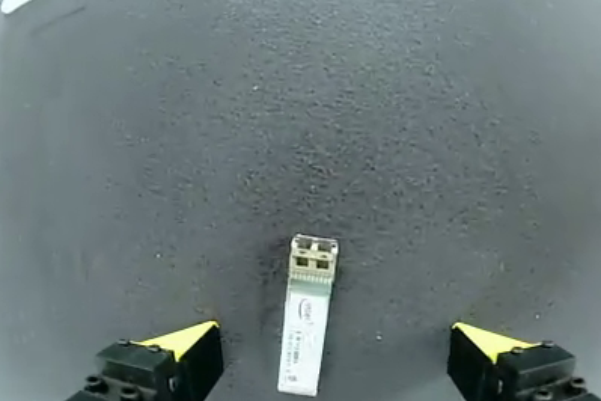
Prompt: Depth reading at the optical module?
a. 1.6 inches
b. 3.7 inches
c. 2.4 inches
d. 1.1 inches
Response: b

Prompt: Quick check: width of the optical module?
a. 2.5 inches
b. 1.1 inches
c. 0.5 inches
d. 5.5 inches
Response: c

